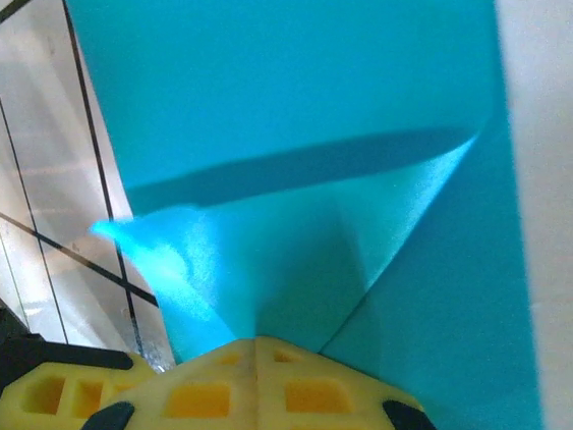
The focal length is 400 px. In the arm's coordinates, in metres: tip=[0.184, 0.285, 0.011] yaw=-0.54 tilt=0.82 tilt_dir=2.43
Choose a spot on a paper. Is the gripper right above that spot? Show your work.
Paper: pixel (308, 85)
Spot straight below the gripper: (263, 354)
Gap right in the picture ≈ 0.012 m
Gap up in the picture ≈ 0.061 m
Picture right, in the arm's axes = (cos(yaw), sin(yaw)) = (cos(-0.54), sin(-0.54)) = (0.858, -0.514)
Picture up, in the arm's axes = (-sin(yaw), cos(yaw)) = (0.514, 0.858)
Move = gap right × picture right + gap up × picture up = 0.012 × (0.858, -0.514) + 0.061 × (0.514, 0.858) = (0.042, 0.046) m
Goal = tip + move = (0.184, 0.285) + (0.042, 0.046) = (0.226, 0.331) m
Length of the move = √(0.042² + 0.046²) = 0.062 m
Lined up (within 0.02 m)? 0.062 ≥ 0.02, so no
